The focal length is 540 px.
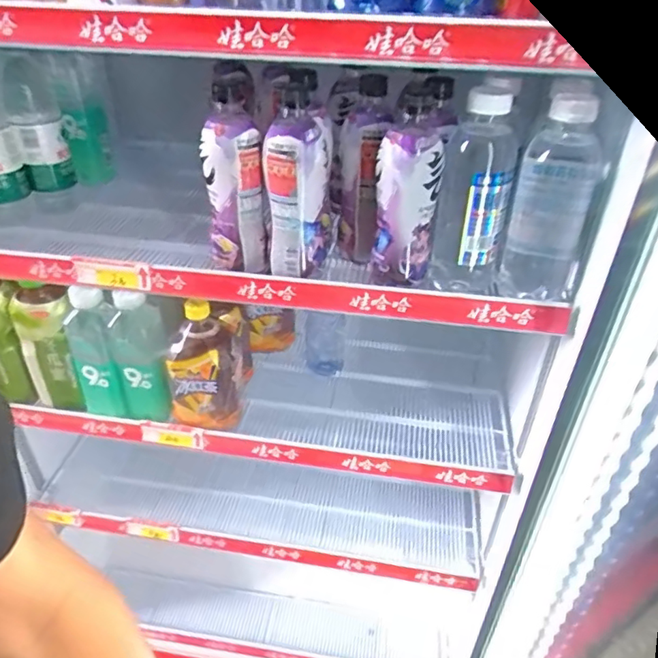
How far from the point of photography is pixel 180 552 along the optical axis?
4.125 ft

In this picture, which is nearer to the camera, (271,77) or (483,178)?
(483,178)

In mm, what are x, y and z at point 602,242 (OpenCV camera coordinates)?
(276, -87, 548)

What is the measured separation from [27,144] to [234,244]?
34.4 centimetres

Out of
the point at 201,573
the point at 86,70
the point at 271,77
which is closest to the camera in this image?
the point at 271,77

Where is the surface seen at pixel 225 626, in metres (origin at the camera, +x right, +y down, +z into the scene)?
(-0.226, 0.652, 1.191)

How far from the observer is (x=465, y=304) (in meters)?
0.57

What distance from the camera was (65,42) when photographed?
1.619 feet

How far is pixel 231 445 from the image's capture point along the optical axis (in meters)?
0.77

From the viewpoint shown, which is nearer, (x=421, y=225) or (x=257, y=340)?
(x=421, y=225)

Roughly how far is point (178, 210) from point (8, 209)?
0.23m

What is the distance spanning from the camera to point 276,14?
0.46m

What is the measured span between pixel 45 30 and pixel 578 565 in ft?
2.66

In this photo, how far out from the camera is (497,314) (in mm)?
572

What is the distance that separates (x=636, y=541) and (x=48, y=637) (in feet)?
4.61

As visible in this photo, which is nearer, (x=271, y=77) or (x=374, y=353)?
(x=271, y=77)

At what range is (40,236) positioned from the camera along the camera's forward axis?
75.8 centimetres

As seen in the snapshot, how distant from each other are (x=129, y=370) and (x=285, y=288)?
0.28 meters

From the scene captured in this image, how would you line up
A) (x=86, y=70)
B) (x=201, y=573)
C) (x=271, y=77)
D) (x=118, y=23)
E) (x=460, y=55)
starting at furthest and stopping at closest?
(x=201, y=573)
(x=86, y=70)
(x=271, y=77)
(x=118, y=23)
(x=460, y=55)

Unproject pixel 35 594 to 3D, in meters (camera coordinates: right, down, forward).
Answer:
(-0.163, 0.147, 0.301)

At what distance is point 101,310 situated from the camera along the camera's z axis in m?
0.73

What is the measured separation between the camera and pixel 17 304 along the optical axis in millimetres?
704

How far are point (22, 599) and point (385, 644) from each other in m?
1.15
